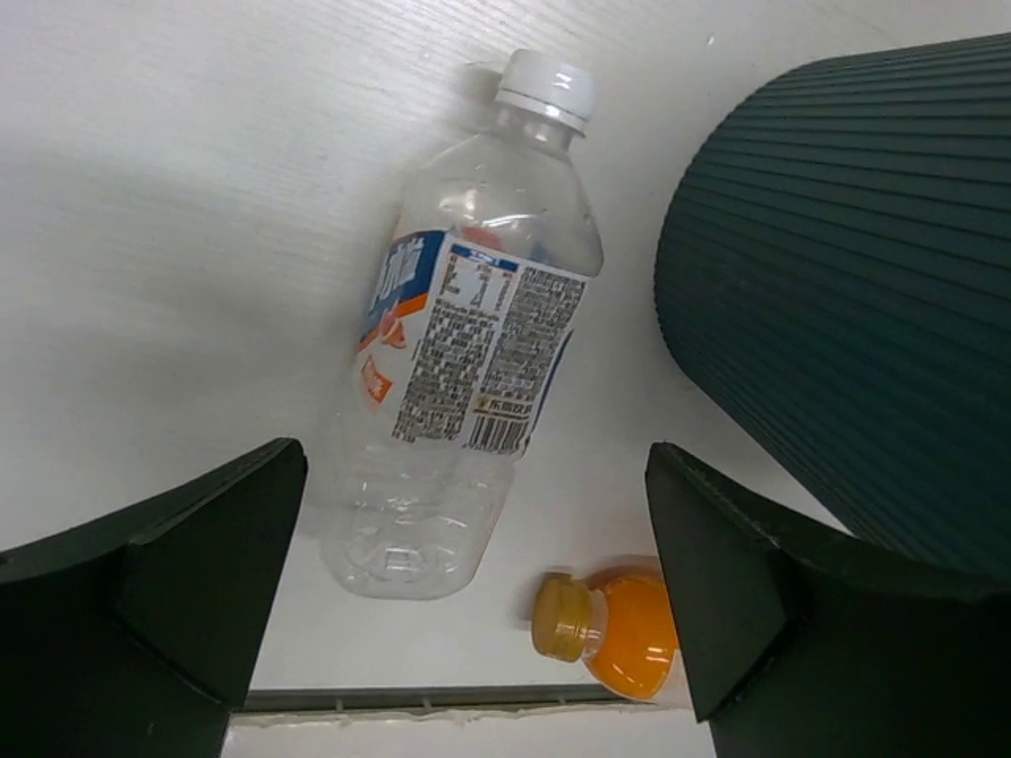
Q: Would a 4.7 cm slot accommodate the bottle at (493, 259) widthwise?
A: No
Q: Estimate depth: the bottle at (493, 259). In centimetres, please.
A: Maybe 18.5 cm.
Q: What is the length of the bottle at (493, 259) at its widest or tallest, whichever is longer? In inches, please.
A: It's 7.7 in long.
